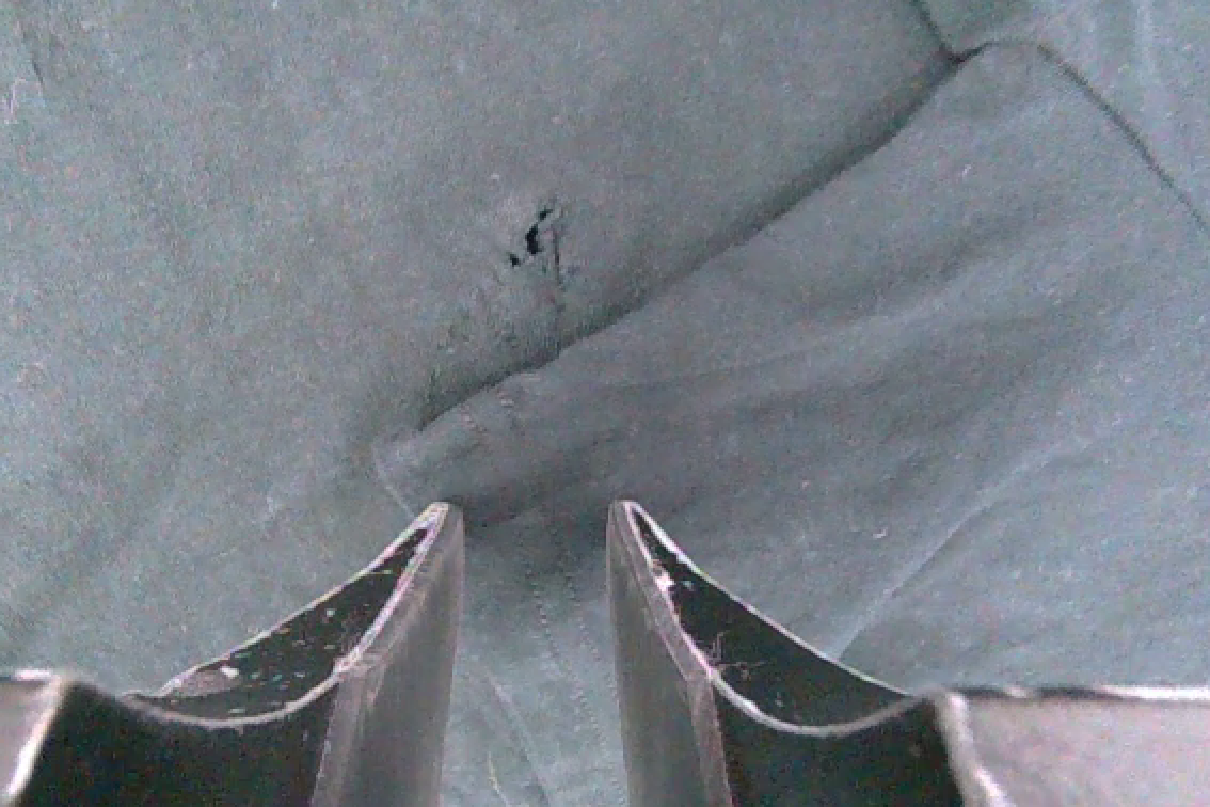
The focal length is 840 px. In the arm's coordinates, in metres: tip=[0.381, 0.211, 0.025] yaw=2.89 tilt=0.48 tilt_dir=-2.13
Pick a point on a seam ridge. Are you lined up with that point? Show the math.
Seam ridge: pixel (517, 387)
Going straight down, the gripper lands at: (531, 514)
Offset right in the picture ≈ -0.002 m
Offset up in the picture ≈ 0.025 m
Picture right, in the arm's axes = (cos(yaw), sin(yaw)) = (cos(2.89), sin(2.89)) = (-0.969, 0.249)
Picture up, in the arm's axes = (-sin(yaw), cos(yaw)) = (-0.249, -0.969)
Move = offset right × picture right + offset up × picture up = -0.002 × (-0.969, 0.249) + 0.025 × (-0.249, -0.969) = (-0.004, -0.025) m
Target = tip + move = (0.381, 0.211) + (-0.004, -0.025) = (0.377, 0.186) m
Distance to move = √((-0.004)² + (-0.025)²) = 0.025 m
Lined up (within 0.02 m)? 0.025 ≥ 0.02, so no
